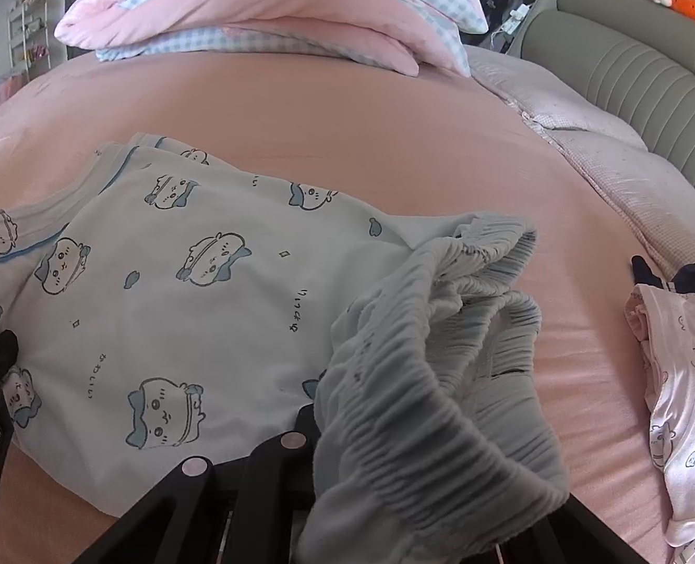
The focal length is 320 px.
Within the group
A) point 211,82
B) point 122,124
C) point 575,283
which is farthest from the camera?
point 211,82

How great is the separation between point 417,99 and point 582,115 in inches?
16.60

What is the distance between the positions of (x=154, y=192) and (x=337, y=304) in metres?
0.140

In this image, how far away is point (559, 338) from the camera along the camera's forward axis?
0.559 feet

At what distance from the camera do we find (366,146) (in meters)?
0.282

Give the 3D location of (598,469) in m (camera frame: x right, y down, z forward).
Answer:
(0.136, 0.102, 0.113)

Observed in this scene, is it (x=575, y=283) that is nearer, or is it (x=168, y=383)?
(x=168, y=383)

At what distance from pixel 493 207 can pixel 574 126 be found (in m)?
0.473

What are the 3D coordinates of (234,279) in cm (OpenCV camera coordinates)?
(-5.2, -0.2, 14.1)

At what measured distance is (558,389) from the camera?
14.6 centimetres

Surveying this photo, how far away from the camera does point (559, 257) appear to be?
0.742 feet

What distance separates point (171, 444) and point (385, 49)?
642 millimetres

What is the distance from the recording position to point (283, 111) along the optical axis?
1.029 ft

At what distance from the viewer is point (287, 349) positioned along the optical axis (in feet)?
0.414

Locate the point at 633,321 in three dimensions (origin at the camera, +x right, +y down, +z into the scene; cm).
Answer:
(23.3, 3.0, 18.4)

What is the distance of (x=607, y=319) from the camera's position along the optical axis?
0.619 feet

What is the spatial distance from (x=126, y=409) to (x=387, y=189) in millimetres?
221

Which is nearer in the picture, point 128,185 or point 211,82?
point 128,185

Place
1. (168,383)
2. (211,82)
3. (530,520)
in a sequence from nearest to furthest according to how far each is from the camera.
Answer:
1. (530,520)
2. (168,383)
3. (211,82)

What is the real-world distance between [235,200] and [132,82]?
0.472m

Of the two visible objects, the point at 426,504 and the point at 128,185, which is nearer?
the point at 426,504

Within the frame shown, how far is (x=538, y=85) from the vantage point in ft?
1.906

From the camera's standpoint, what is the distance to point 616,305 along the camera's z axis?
0.202 metres
